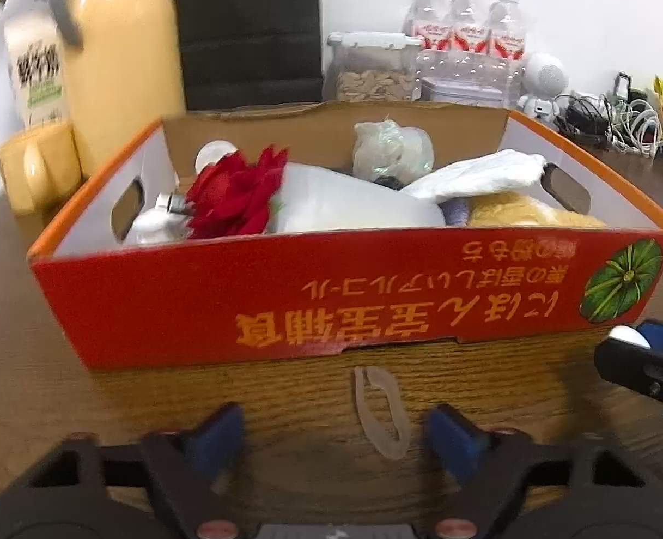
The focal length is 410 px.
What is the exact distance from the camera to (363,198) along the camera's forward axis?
0.183 m

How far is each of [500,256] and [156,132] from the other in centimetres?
28.0

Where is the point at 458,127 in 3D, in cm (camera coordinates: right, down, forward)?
(11.6, -13.4, 34.9)

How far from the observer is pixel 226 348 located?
173mm

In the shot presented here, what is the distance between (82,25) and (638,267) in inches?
19.12

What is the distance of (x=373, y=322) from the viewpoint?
173mm

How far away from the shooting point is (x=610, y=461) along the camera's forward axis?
71 mm

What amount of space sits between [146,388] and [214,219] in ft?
0.283

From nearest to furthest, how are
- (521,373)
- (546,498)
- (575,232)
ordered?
(546,498) → (575,232) → (521,373)

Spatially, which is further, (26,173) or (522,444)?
(26,173)

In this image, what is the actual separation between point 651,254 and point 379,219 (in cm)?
14.9

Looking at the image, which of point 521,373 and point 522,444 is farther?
point 521,373

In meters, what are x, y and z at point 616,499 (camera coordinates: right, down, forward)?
(0.053, 0.041, 0.053)

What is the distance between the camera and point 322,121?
337 millimetres

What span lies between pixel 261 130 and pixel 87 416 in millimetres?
263

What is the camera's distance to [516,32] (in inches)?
20.01

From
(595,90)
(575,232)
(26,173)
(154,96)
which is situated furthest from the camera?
(595,90)

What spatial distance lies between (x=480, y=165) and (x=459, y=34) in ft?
1.423

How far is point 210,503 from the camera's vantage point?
64mm

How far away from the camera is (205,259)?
0.142 m

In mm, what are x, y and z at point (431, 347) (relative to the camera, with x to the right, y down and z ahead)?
(49, 37, 191)

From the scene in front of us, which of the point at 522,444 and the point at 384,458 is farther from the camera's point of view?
the point at 384,458

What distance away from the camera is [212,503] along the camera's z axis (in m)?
0.064
